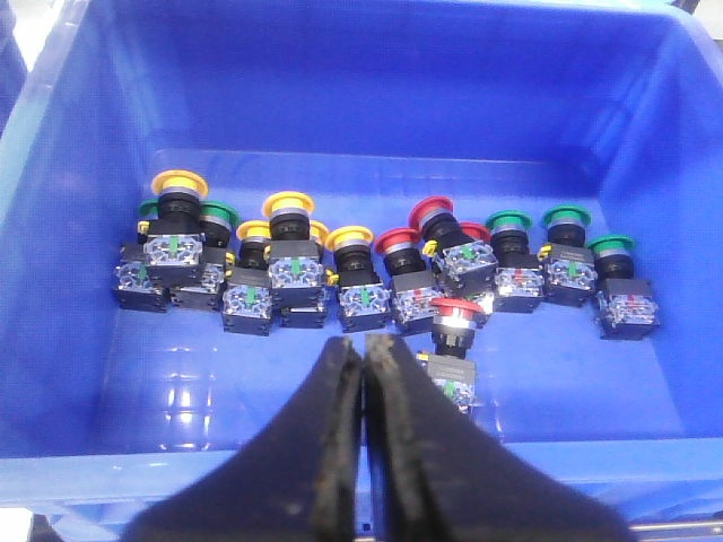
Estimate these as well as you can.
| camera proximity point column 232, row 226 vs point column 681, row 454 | point column 681, row 454 |
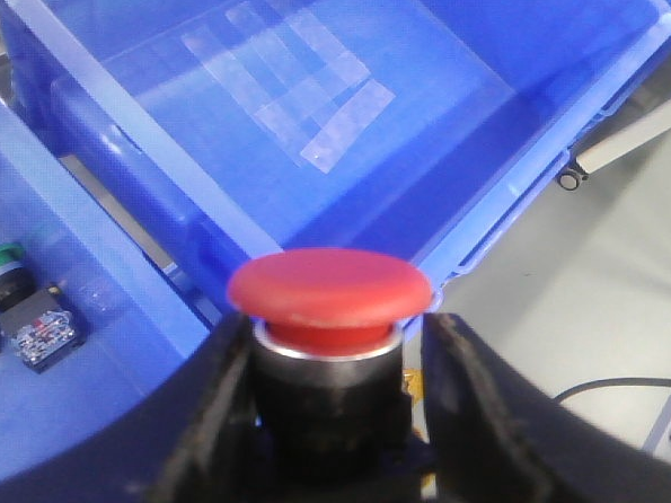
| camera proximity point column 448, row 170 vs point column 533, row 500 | point column 533, row 500 |
